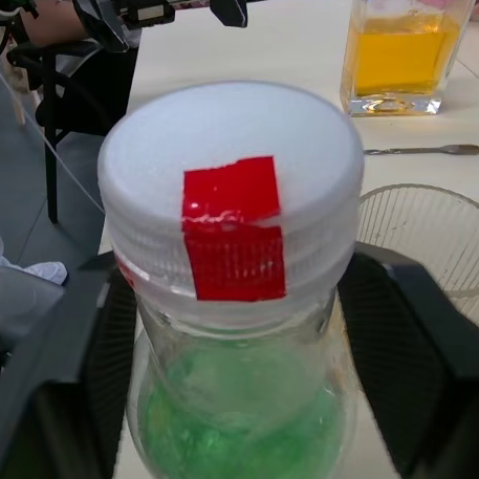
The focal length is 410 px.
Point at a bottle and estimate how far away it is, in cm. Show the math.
Location: (408, 23)
Edge pixels: (348, 37), (455, 52)
Apparent span = sqrt((455 - 348)^2 + (52 - 37)^2) = 108 px
True span: about 9.5 cm
Distance from the camera = focal length * true span / apparent span = 410 * 9.5 / 108 = 36.1 cm
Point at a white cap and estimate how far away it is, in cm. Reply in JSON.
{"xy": [212, 125], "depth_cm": 7.2}
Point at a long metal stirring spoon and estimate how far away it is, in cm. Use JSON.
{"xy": [461, 149], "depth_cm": 36.3}
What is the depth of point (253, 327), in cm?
6.8
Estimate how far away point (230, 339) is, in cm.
7.1
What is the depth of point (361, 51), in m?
0.381
